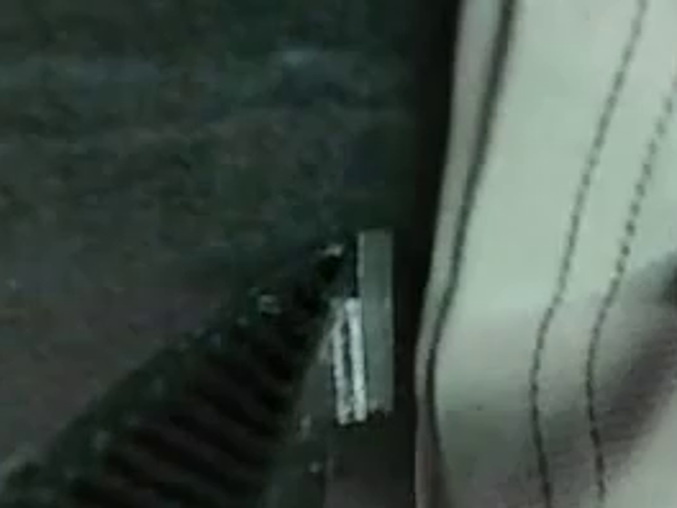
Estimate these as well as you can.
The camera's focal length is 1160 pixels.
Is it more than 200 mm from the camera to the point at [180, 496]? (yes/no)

No

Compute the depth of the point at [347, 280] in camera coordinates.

119 mm

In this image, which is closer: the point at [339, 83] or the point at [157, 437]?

The point at [157, 437]

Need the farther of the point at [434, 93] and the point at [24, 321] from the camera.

The point at [24, 321]

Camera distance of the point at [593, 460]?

137 mm

